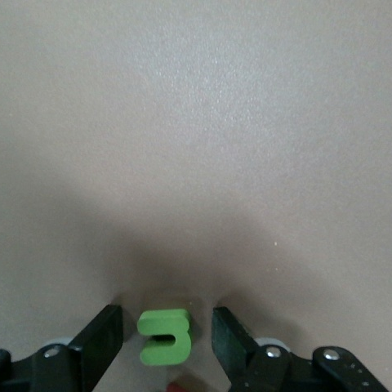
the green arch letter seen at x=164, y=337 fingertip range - 0.013 m
